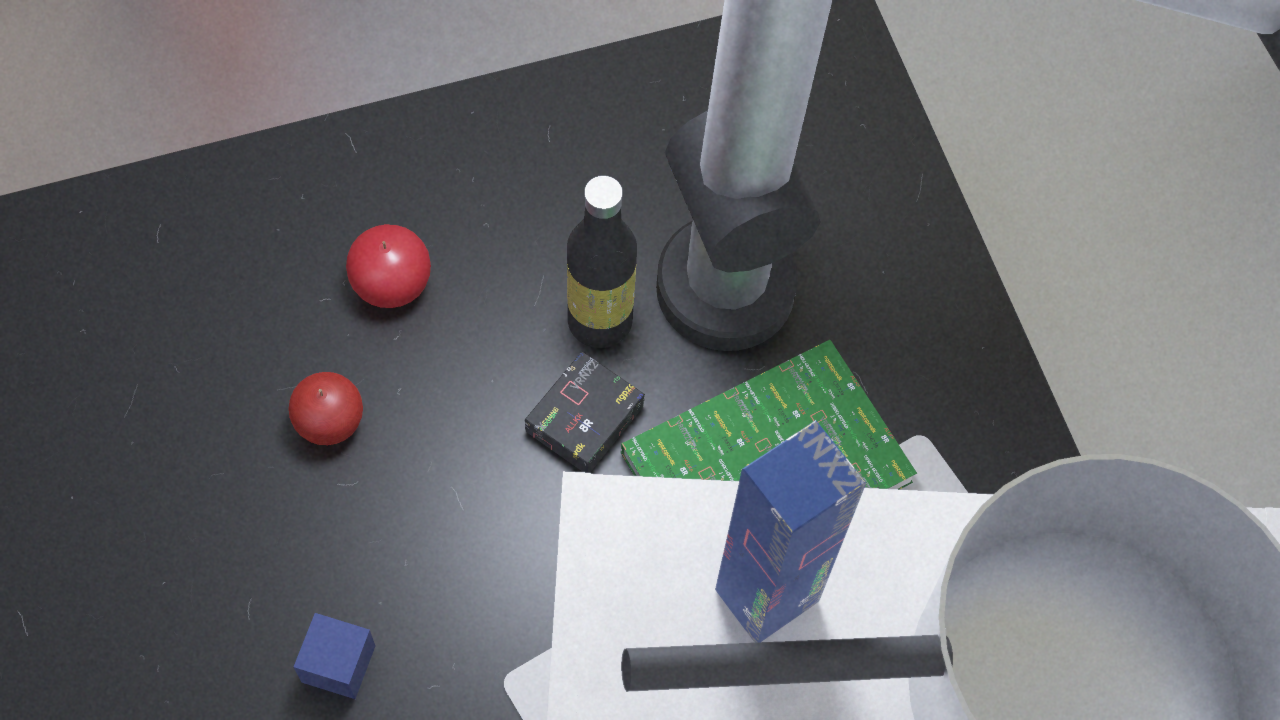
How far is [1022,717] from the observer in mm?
1050

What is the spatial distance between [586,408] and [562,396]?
0.079 ft

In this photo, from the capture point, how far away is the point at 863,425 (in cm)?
162.0

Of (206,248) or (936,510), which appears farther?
(206,248)

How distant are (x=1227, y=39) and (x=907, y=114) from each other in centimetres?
117.7

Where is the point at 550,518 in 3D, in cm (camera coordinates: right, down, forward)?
(-7.8, 13.9, 160.1)

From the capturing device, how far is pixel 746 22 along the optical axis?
1.272 meters

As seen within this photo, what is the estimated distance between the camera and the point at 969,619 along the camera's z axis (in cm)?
107.3

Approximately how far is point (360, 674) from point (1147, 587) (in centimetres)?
69.9

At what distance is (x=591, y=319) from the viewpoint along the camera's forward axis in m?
1.620

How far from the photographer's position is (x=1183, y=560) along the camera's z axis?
3.508 ft

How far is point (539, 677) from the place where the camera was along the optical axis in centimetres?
153.9

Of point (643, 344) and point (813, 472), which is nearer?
point (813, 472)

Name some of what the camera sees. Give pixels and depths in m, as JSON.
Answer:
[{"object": "box", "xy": [787, 530], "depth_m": 0.894}, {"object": "block", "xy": [334, 655], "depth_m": 1.495}]

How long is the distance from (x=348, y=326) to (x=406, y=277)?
83 mm

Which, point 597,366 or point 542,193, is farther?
point 542,193

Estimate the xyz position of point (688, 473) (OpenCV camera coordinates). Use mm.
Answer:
(42, 99, 1596)

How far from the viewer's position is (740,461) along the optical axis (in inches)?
63.07
